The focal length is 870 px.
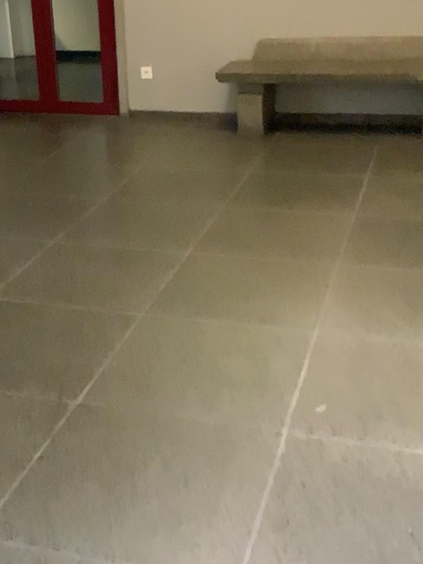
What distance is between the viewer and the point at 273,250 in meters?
4.02

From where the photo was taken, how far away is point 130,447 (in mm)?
2611

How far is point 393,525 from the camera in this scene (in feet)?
7.51

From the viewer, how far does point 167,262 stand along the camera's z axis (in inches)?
153

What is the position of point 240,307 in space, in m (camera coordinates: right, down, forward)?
(0.12, 0.10, 3.47)

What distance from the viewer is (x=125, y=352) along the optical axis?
314 cm

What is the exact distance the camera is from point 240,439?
2645 mm

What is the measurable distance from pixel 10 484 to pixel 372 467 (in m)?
1.02

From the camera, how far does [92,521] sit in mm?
2299

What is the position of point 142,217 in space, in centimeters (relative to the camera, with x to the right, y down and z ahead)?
(-36, -33, 444)

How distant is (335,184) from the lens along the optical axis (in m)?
4.90

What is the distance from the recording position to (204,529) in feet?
7.42

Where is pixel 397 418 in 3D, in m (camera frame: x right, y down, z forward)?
(0.57, 0.42, 2.74)
